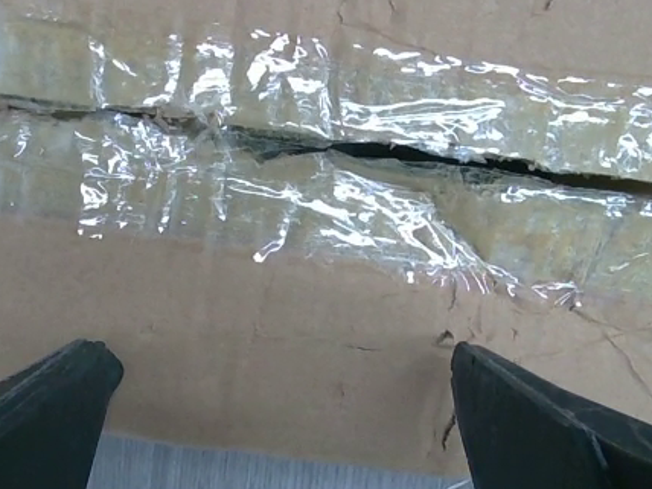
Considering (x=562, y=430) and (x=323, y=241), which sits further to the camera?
(x=323, y=241)

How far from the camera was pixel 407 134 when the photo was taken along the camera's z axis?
154 millimetres

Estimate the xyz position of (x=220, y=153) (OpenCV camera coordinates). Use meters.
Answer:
(-0.027, -0.023, 0.151)

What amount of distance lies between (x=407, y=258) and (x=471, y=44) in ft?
0.182

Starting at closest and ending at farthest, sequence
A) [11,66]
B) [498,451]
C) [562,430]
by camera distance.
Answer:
[562,430], [498,451], [11,66]

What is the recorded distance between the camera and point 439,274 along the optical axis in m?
0.156

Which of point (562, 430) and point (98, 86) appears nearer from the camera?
point (562, 430)

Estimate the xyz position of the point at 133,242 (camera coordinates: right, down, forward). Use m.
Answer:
(-0.049, 0.000, 0.148)

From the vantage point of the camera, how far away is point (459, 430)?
6.23 inches

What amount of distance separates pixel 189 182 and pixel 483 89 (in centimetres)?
7.7

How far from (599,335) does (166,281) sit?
0.114 metres

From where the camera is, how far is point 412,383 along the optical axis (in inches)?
6.18

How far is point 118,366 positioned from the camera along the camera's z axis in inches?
5.88

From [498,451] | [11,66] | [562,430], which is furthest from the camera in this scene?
[11,66]

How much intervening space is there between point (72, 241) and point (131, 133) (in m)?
0.031

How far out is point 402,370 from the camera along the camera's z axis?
6.17 inches

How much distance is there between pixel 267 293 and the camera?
6.00 inches

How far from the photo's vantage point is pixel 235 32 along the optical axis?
0.149 metres

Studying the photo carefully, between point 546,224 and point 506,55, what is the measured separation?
44 millimetres

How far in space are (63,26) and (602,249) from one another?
0.147m

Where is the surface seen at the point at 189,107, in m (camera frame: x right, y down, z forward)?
(-0.034, -0.034, 0.149)

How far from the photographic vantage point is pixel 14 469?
9.4 centimetres

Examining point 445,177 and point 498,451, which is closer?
point 498,451
